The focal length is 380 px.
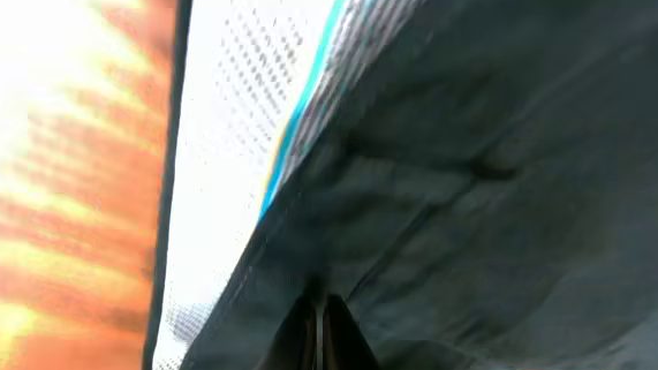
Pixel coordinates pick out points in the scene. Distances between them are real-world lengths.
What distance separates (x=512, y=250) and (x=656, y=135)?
51mm

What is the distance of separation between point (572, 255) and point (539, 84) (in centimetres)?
8.4

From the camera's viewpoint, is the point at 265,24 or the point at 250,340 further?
the point at 250,340

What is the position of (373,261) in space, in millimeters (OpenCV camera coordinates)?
(13, 23, 112)

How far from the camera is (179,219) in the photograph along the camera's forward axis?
0.085 meters

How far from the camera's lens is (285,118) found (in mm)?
72

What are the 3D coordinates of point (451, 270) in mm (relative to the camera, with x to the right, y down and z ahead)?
(41, 29, 127)

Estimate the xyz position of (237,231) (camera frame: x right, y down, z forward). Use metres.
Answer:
(-0.022, 0.011, 0.092)

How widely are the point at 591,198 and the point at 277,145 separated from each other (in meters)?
0.098

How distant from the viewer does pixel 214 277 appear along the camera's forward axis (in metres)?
0.103

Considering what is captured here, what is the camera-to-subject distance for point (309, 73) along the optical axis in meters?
0.066

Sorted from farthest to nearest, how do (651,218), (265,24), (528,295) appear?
1. (528,295)
2. (651,218)
3. (265,24)

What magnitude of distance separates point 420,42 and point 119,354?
0.135 m

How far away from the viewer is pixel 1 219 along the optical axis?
7.6 cm

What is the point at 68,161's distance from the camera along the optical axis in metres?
0.070

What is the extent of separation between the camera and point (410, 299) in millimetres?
134

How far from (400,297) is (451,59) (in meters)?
0.088

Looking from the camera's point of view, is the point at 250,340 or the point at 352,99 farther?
the point at 250,340

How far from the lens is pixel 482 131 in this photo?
85mm

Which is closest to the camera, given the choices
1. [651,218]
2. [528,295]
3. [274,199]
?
[274,199]

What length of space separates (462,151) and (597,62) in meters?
0.032

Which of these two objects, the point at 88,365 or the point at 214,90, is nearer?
the point at 214,90

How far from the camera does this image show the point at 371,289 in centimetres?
12.4
